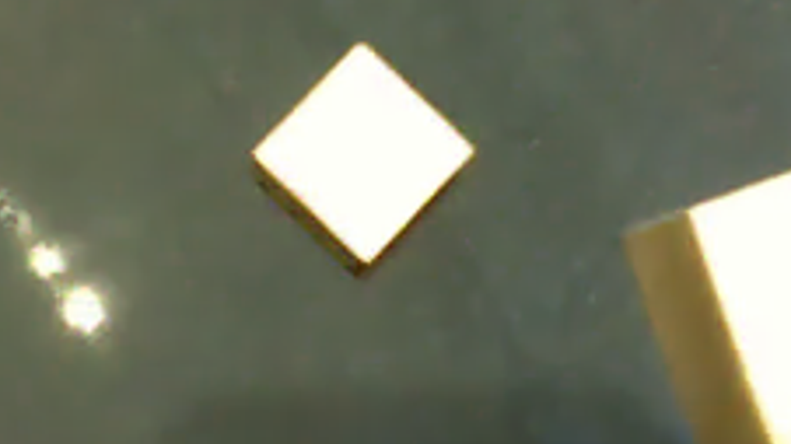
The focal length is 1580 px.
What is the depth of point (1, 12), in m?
0.328
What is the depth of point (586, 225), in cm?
34.4
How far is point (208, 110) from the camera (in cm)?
33.3
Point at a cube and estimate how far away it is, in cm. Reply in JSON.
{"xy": [362, 155], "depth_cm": 30.8}
